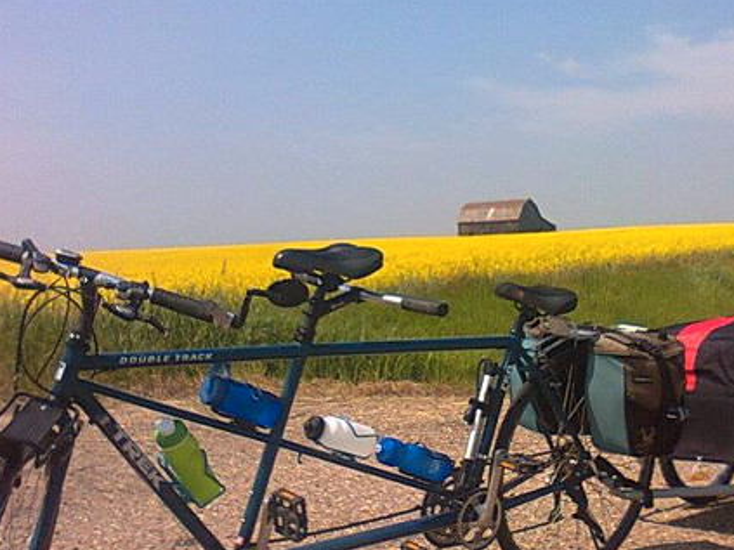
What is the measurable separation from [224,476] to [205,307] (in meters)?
3.28

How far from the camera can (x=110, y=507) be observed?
5665 mm

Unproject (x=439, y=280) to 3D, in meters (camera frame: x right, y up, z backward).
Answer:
(1.02, -0.07, -14.87)

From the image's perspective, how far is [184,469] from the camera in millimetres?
3602

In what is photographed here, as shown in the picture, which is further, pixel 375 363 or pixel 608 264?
pixel 608 264

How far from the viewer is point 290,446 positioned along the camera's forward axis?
150 inches

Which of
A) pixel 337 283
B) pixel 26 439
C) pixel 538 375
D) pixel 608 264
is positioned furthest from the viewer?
pixel 608 264

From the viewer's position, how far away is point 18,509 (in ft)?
10.9

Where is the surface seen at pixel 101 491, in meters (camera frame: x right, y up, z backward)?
(-1.44, -1.18, -5.92)

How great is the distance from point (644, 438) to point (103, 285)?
264 cm

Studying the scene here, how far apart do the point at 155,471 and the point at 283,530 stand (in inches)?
19.8

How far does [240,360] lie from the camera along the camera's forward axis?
3587 mm

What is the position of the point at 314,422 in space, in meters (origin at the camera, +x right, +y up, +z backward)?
(-0.19, -0.54, -3.98)

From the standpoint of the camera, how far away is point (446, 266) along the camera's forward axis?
18966mm

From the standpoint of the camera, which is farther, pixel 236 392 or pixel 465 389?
pixel 465 389

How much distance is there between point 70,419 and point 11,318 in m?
7.12

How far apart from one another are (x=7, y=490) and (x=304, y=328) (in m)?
1.11

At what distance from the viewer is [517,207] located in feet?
160

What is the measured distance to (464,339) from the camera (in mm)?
4529

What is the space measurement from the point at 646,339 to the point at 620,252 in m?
18.1

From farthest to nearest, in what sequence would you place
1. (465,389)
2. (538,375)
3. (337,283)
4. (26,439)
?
(465,389) → (538,375) → (337,283) → (26,439)

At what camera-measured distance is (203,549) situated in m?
3.62

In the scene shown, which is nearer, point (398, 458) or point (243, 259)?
point (398, 458)
